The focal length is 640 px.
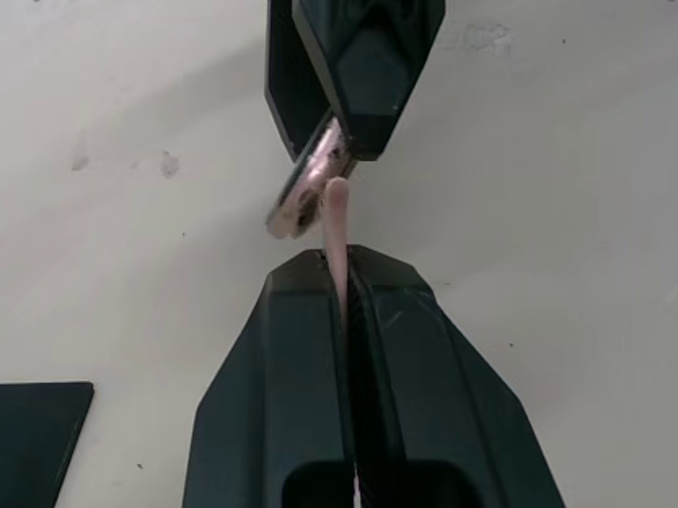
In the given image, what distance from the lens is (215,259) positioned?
8.95 inches

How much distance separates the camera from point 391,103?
4.32 inches

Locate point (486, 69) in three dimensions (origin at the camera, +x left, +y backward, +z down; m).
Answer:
(-0.055, -0.242, -0.069)

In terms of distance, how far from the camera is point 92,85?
338 millimetres

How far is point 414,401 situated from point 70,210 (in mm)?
245

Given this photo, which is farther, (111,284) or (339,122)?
(111,284)

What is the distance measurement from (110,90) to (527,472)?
1.039 ft

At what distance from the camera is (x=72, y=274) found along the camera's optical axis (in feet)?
0.81

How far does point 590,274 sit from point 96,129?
237 millimetres

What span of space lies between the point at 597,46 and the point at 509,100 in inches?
1.49

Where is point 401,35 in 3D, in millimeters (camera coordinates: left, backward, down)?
(-11, -111, -38)

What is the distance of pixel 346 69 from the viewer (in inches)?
4.26

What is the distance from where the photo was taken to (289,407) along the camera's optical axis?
63 mm

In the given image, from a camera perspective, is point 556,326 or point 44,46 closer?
point 556,326

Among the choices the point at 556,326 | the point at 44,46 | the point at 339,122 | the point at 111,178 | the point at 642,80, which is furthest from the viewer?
the point at 44,46

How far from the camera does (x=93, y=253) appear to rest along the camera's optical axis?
0.25m

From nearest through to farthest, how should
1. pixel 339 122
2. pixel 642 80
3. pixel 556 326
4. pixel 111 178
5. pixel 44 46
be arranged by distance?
pixel 339 122 → pixel 556 326 → pixel 642 80 → pixel 111 178 → pixel 44 46

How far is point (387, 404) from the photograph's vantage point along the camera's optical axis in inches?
2.60

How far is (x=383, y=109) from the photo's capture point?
10.9 cm

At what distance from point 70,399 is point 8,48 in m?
0.31

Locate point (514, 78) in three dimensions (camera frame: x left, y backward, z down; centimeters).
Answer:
(-6.3, -23.4, -6.3)

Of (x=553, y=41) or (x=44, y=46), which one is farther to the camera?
(x=44, y=46)
